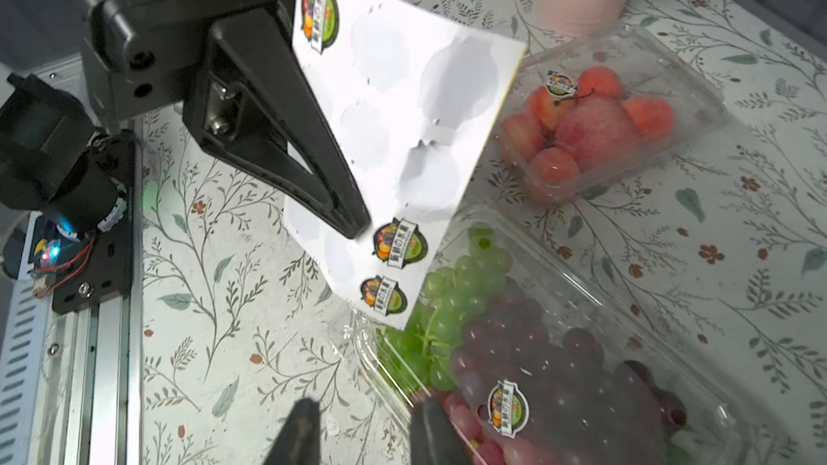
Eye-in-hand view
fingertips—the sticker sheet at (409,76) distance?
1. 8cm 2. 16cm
1. 8cm
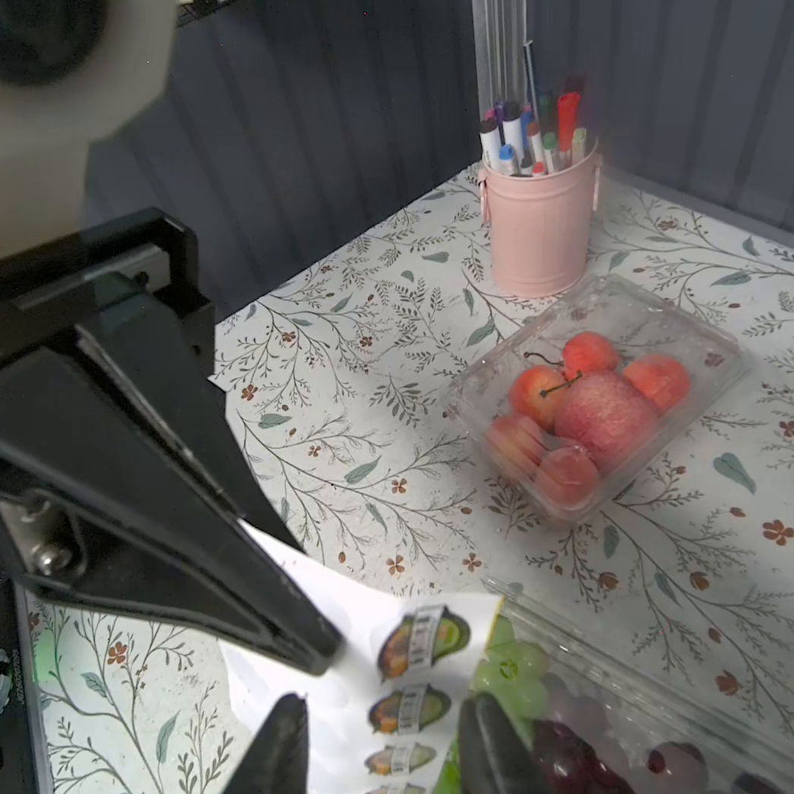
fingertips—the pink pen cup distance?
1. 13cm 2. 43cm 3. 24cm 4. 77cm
2. 43cm
